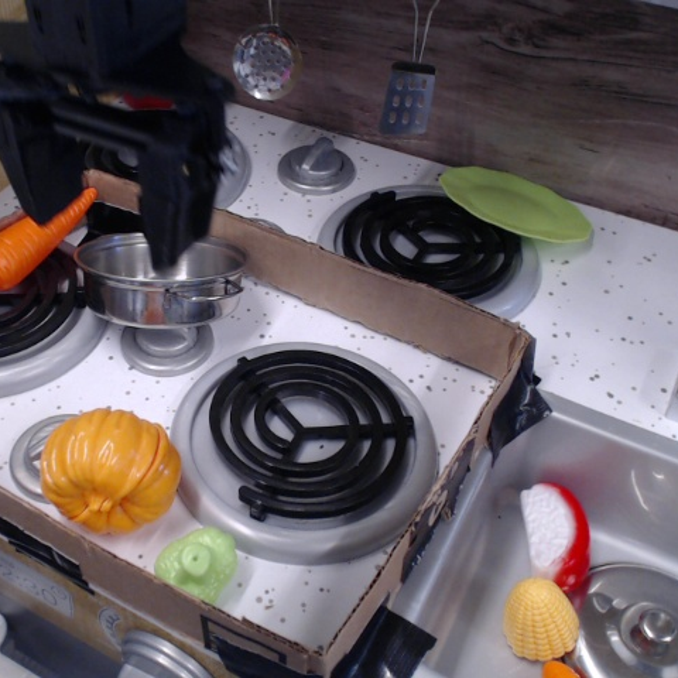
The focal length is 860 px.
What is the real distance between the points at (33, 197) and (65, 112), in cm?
3.8
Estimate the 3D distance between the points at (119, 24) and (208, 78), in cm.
3.0
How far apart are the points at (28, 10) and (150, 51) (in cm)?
3.8
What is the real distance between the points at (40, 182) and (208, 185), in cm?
6.4
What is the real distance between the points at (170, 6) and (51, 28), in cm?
4.0
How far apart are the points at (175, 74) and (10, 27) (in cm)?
6.8
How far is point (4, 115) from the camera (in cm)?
28.4
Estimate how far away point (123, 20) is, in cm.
25.4
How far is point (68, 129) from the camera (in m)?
0.29
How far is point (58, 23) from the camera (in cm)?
25.0
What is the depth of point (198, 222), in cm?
29.9
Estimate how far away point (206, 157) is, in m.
0.26
